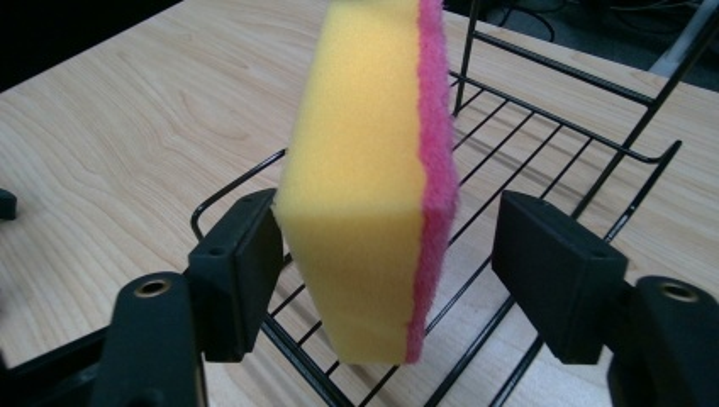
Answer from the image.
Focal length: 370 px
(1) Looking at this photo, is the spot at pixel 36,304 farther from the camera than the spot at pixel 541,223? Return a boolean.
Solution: true
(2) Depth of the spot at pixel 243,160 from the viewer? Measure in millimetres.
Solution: about 268 mm
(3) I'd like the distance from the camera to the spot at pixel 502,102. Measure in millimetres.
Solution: about 281 mm
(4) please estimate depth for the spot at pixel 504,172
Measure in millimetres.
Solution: about 240 mm
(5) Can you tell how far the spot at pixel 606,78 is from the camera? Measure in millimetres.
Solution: about 285 mm
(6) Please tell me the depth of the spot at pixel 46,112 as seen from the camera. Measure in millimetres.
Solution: about 325 mm
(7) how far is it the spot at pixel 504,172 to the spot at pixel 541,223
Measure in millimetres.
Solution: about 167 mm
